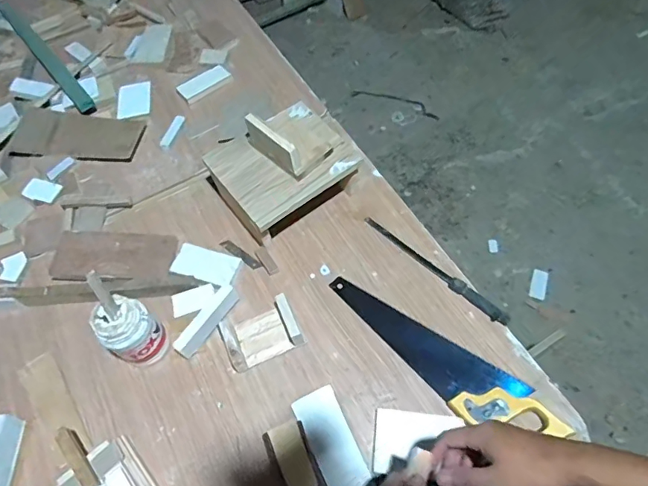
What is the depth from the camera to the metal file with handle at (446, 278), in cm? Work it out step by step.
Edges: (367, 217), (508, 323)
True size parallel to the image plane ~ 30.7 cm
Size in pixels = sqrt((508 - 367)**2 + (323 - 217)**2) = 176 px
Focal length ~ 470 px
Depth = focal length * true size / size in pixels = 470 * 30.7 / 176 = 82.0 cm
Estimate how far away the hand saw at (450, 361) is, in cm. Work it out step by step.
Edges: (335, 291), (571, 428)
True size parallel to the image plane ~ 43.0 cm
Size in pixels = sqrt((571 - 335)**2 + (428 - 291)**2) = 273 px
Depth = focal length * true size / size in pixels = 470 * 43.0 / 273 = 74.0 cm
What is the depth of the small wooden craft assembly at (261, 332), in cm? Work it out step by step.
Edges: (226, 348), (295, 317)
True size parallel to the image plane ~ 12.4 cm
Size in pixels = sqrt((295 - 226)**2 + (348 - 317)**2) = 76 px
Depth = focal length * true size / size in pixels = 470 * 12.4 / 76 = 76.7 cm
